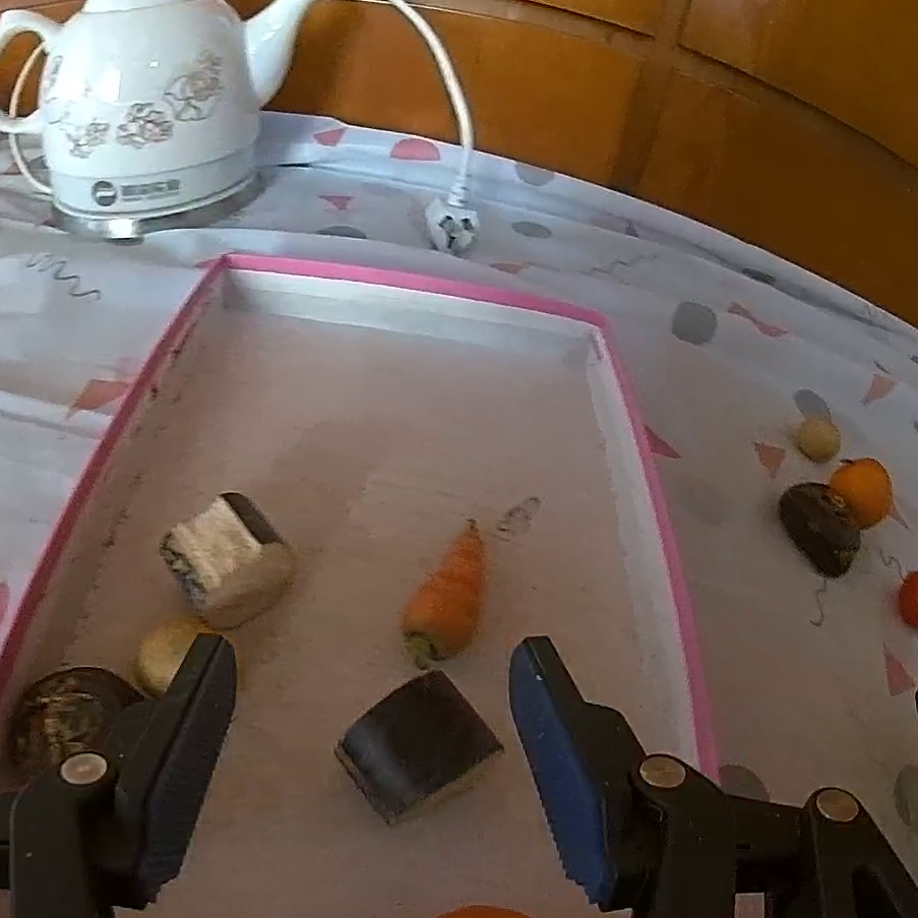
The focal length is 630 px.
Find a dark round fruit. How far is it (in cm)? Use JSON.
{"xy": [66, 720], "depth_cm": 13.2}
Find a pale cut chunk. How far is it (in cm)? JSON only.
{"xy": [229, 559], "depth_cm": 16.3}
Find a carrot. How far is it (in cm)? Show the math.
Location: (447, 593)
Opposite edges: (425, 578), (480, 619)
Span in pixels = sqrt((480 - 425)^2 + (619 - 578)^2) = 69 px
Physical span: about 2.1 cm
Distance from the camera = focal length * physical span / span in pixels = 630 * 2.1 / 69 = 19.2 cm
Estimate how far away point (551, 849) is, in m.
0.14
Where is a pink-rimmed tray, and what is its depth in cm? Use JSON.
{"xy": [578, 519], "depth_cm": 22.5}
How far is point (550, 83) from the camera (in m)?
0.39
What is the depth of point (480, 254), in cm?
36.7
